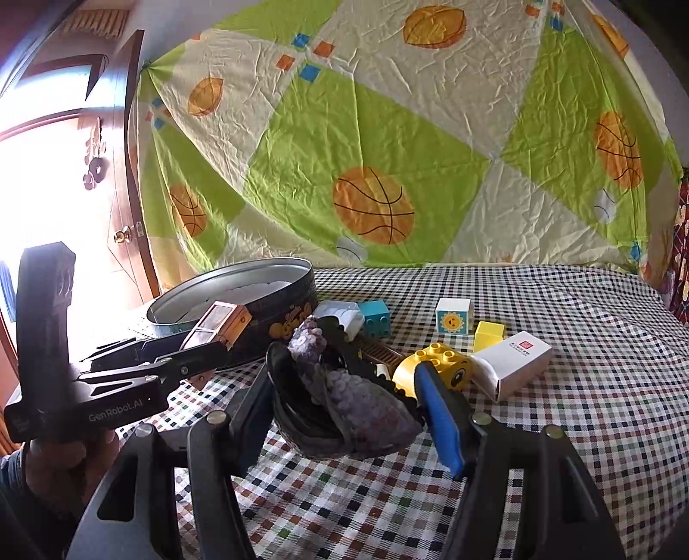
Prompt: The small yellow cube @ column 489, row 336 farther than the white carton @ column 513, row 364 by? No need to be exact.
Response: 4 cm.

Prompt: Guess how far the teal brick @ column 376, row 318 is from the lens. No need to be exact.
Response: 30 cm.

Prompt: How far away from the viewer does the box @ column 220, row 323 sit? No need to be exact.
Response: 18 cm.

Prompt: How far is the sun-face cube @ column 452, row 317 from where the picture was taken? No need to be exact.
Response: 28 cm.

